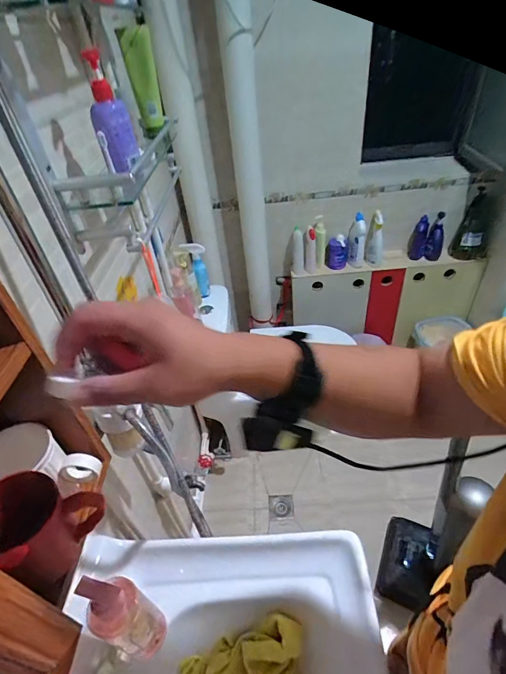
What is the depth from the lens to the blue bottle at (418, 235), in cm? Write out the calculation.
Edges: (424, 215), (413, 261)
Physical span across the view ≈ 21.3 cm
Apparent span = √((424 − 413)² + (261 − 215)²) = 47 px
Focal length ≈ 360 px
Distance = focal length × physical span ÷ apparent span = 360 × 21.3 ÷ 47 = 163.1 cm
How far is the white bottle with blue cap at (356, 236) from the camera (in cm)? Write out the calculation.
Edges: (359, 211), (354, 267)
Physical span across the view ≈ 25.8 cm
Apparent span = √((359 − 354)² + (267 − 211)²) = 56 px
Distance = focal length × physical span ÷ apparent span = 360 × 25.8 ÷ 56 = 165.9 cm
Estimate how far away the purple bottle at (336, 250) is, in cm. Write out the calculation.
Edges: (338, 234), (336, 270)
Physical span across the view ≈ 16.9 cm
Apparent span = √((338 − 336)² + (270 − 234)²) = 36 px
Distance = focal length × physical span ÷ apparent span = 360 × 16.9 ÷ 36 = 169.0 cm
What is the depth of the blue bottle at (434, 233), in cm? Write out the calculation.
Edges: (442, 211), (430, 261)
Physical span across the view ≈ 22.8 cm
Apparent span = √((442 − 430)² + (261 − 211)²) = 51 px
Distance = focal length × physical span ÷ apparent span = 360 × 22.8 ÷ 51 = 160.9 cm
